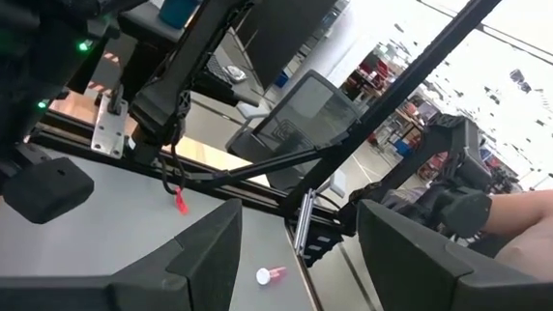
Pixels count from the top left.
Q: between the surface at (82, 99) and the surface at (244, 127) which is further from camera
A) the surface at (82, 99)
B) the surface at (244, 127)
A: B
Q: between the surface at (28, 88) and the surface at (386, 268) which is further from camera
A) the surface at (28, 88)
B) the surface at (386, 268)
A: A
Q: between the surface at (208, 166) and the surface at (385, 281) which is further from camera
A) the surface at (208, 166)
B) the surface at (385, 281)
A: A
Q: What distance separates the surface at (281, 159) from the camera?
A) 66 cm
B) 113 cm
A: A
Q: Kindly provide the distance between the surface at (281, 159) and the surface at (28, 88).
A) 48 cm
B) 74 cm
A: A
Q: Estimate the true distance between the surface at (386, 268) and the surface at (244, 127).
A) 275 cm
B) 184 cm
C) 123 cm
A: B
Q: Between the surface at (208, 166) and the surface at (82, 99), how far is it?
A) 8 cm
B) 15 cm
C) 28 cm
A: C
